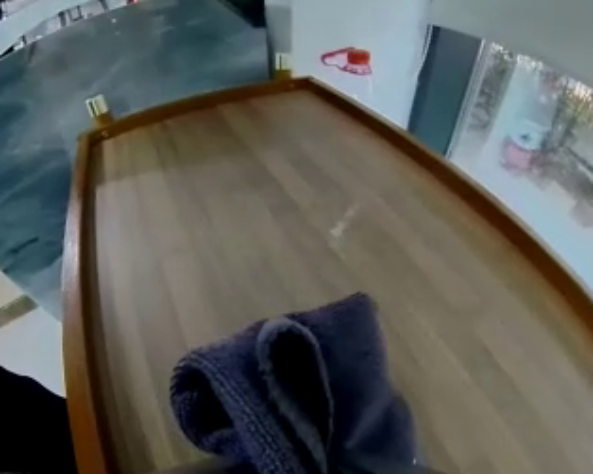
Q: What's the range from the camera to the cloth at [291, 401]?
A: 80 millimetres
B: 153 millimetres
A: A
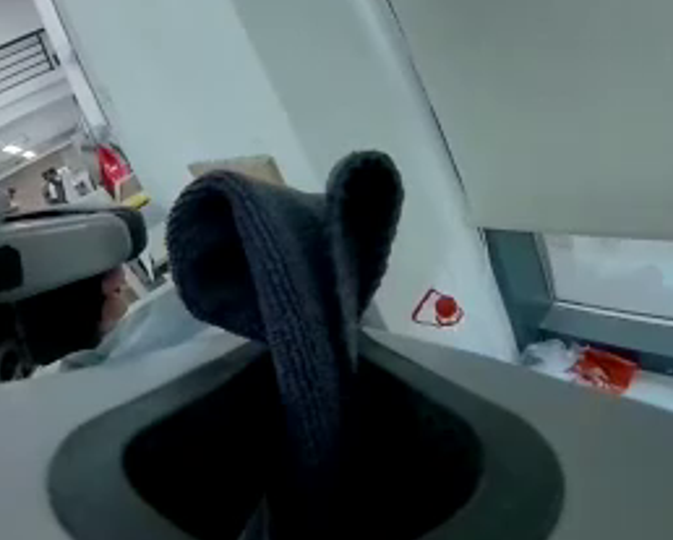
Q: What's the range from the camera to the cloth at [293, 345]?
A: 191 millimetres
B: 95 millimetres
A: B
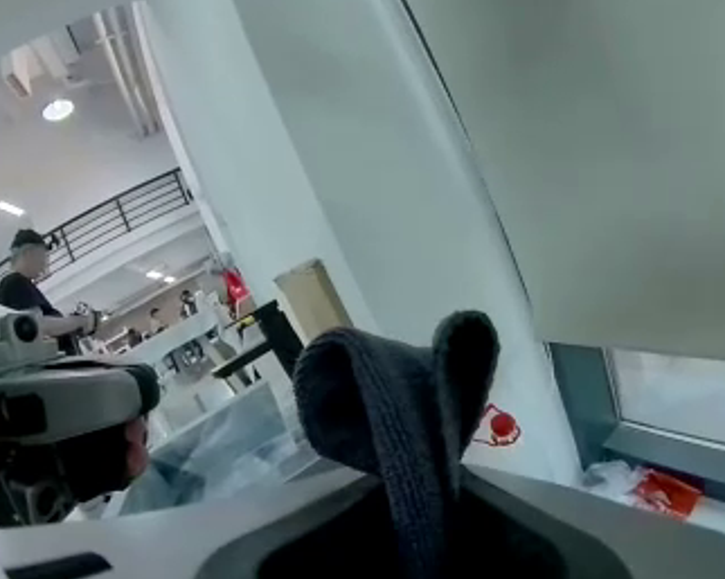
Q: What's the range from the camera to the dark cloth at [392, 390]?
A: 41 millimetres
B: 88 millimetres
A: B
